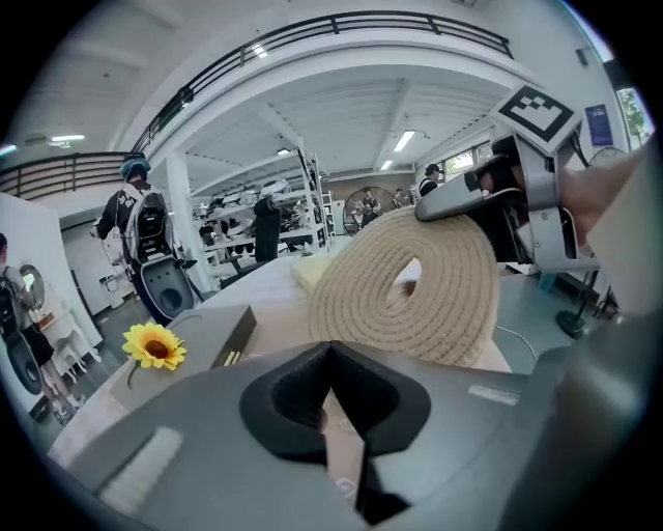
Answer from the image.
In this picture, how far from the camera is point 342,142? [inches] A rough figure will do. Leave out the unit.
131
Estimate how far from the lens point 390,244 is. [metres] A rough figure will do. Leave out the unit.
0.19
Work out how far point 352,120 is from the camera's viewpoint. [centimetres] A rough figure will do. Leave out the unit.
234
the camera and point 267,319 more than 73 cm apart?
nope
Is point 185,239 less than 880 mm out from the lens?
nope
